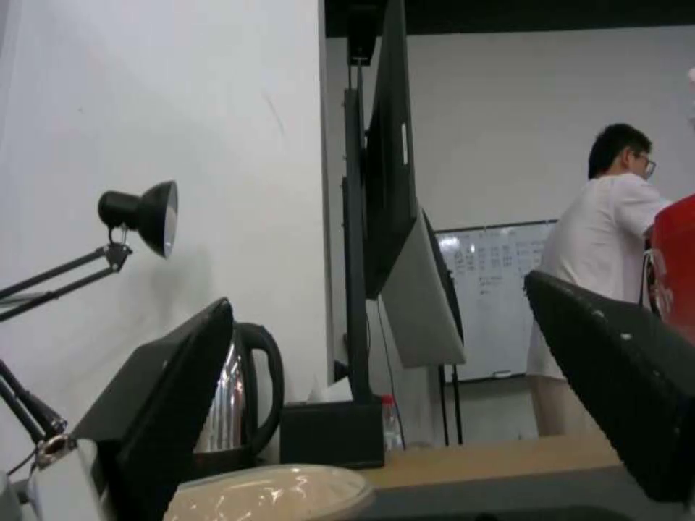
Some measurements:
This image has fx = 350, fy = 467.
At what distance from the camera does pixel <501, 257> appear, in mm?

about 2776 millimetres

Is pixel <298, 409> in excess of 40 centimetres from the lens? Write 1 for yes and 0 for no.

1

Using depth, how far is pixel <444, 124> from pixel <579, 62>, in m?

about 1.455 metres

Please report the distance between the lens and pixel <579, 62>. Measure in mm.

about 3409 millimetres

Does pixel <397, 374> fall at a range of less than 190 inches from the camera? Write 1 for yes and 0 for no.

1

